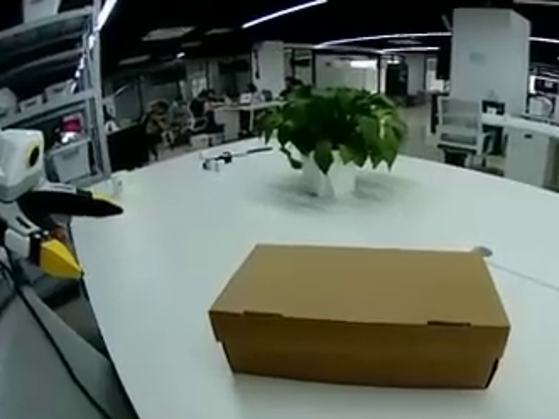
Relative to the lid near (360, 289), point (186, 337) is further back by 0.110 metres.
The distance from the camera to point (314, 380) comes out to 0.353 metres.
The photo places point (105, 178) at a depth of 2.043 metres.
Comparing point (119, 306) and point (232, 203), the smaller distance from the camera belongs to point (119, 306).
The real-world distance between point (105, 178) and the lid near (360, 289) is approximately 2.087 metres.
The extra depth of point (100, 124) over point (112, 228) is 1.105 metres.
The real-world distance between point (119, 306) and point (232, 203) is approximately 0.478 metres.
